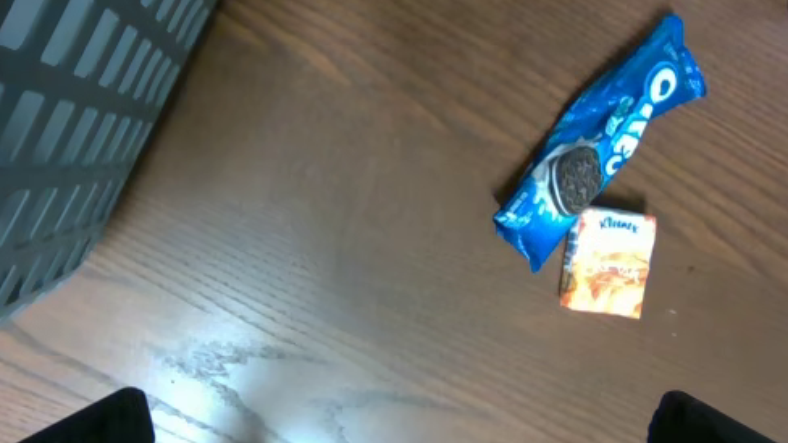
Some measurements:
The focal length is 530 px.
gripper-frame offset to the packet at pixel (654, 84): Right: 17 cm, then up: 1 cm, then forward: 28 cm.
